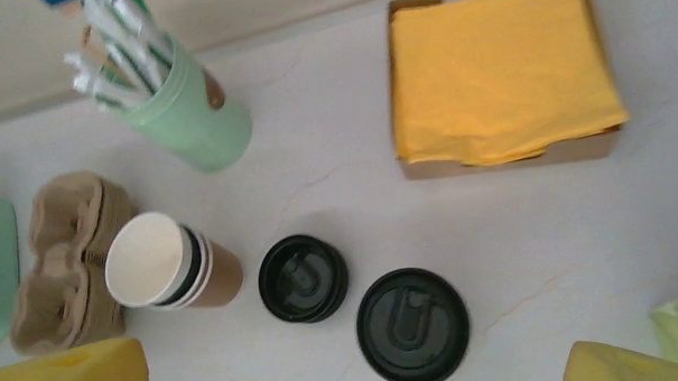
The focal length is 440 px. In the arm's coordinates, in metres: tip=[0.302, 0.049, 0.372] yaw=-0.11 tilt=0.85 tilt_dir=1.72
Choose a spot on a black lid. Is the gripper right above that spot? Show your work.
Black lid: pixel (412, 318)
Going straight down, the gripper lands at: (450, 362)
Gap right in the image ≈ -0.025 m
Gap up in the image ≈ 0.030 m
Image right, in the arm's axes = (cos(yaw), sin(yaw)) = (cos(-0.11), sin(-0.11)) = (0.994, -0.110)
Image up, in the arm's axes = (-sin(yaw), cos(yaw)) = (0.110, 0.994)
Move = gap right × image right + gap up × image up = -0.025 × (0.994, -0.110) + 0.030 × (0.110, 0.994) = (-0.022, 0.033) m
Goal = tip + move = (0.302, 0.049) + (-0.022, 0.033) = (0.280, 0.082) m
Length of the move = √((-0.022)² + 0.033²) = 0.040 m
Lined up (within 0.02 m)? 0.040 ≥ 0.02, so no
